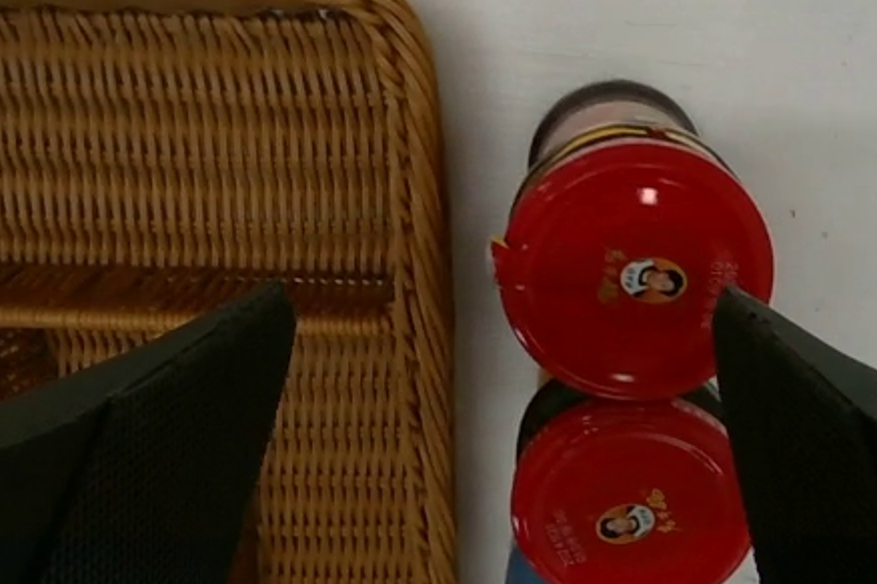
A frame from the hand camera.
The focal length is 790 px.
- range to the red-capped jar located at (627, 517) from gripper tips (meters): 0.090
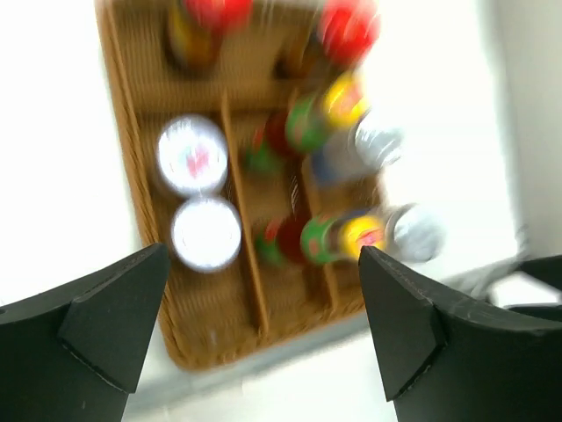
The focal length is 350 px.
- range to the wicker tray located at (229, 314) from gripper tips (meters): 0.286
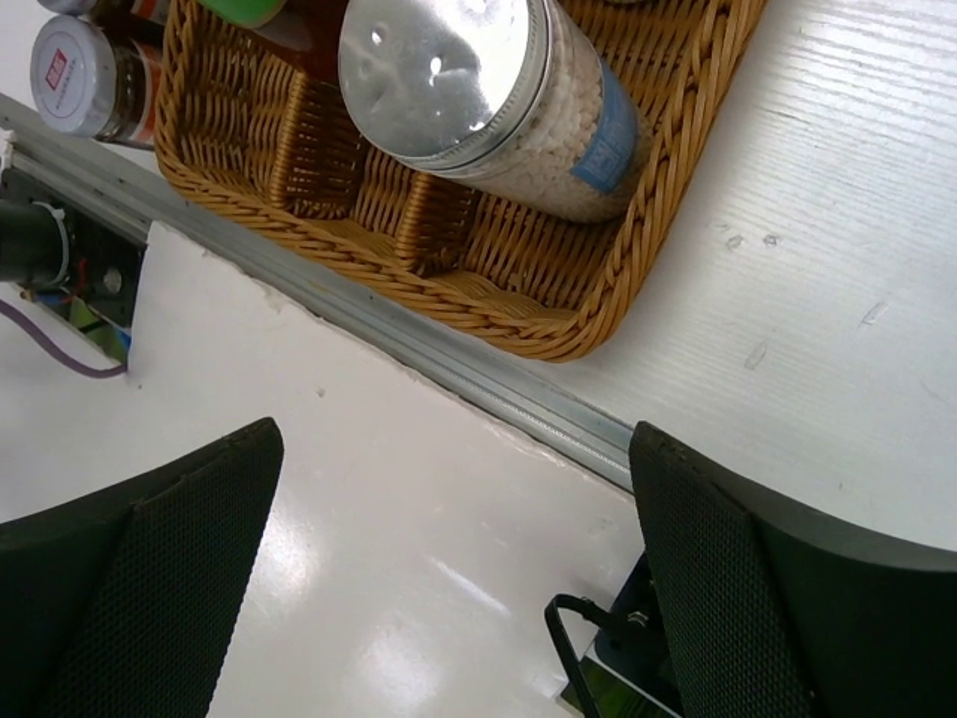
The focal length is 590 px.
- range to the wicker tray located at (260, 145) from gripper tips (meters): 0.303
